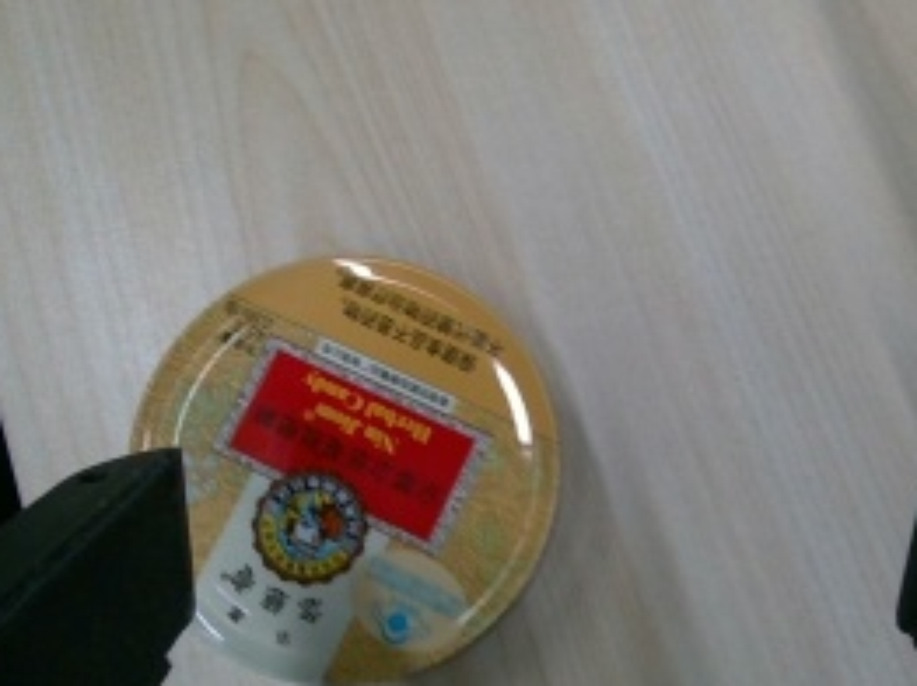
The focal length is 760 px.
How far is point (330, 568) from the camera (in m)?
0.118
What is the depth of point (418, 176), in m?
0.155
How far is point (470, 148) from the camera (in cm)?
15.6
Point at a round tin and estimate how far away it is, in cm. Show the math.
Location: (348, 397)
Endpoints: (283, 266), (432, 663)
Size in the image = √((432 − 283)² + (663 − 266)²) = 424 px
Real size ≈ 6.8 cm
Depth = focal length × real size / size in the image = 760 × 6.8 / 424 = 12.2 cm
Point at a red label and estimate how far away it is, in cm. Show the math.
Location: (316, 428)
Endpoints: (254, 397), (453, 491)
Size in the image = √((453 − 254)² + (491 − 397)²) = 220 px
Real size ≈ 3.6 cm
Depth = focal length × real size / size in the image = 760 × 3.6 / 220 = 12.4 cm
